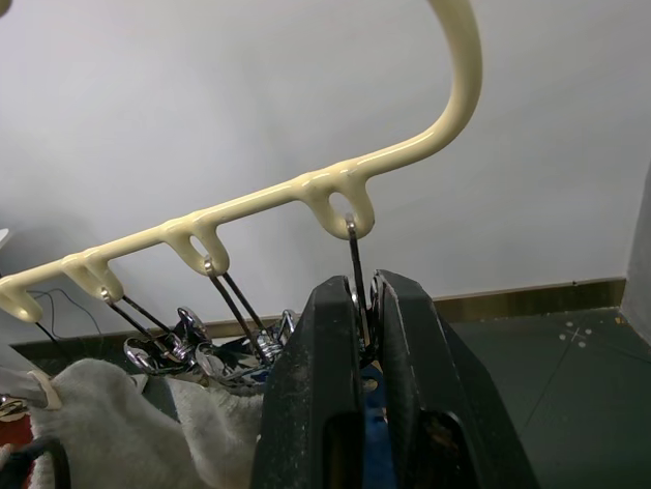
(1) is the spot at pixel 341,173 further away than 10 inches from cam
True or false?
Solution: False
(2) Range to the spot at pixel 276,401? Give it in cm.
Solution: 6.4 centimeters
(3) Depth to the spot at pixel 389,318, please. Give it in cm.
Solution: 8.3 centimeters
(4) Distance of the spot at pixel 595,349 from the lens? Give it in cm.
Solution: 96.1 centimeters
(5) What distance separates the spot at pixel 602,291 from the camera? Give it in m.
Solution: 0.976 meters
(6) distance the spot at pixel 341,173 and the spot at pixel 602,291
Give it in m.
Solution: 1.101 meters
